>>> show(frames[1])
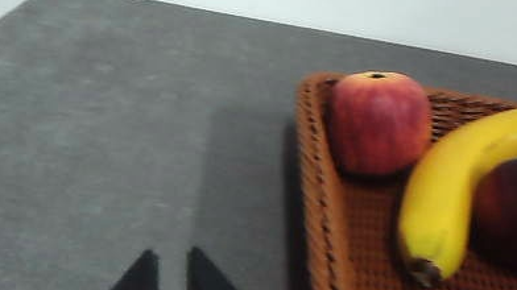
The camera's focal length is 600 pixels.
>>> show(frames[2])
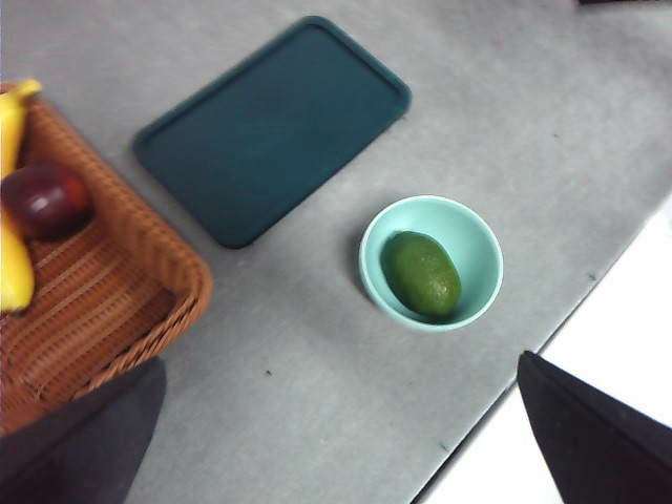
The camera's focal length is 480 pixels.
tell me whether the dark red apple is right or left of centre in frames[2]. Left
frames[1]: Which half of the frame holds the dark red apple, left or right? Right
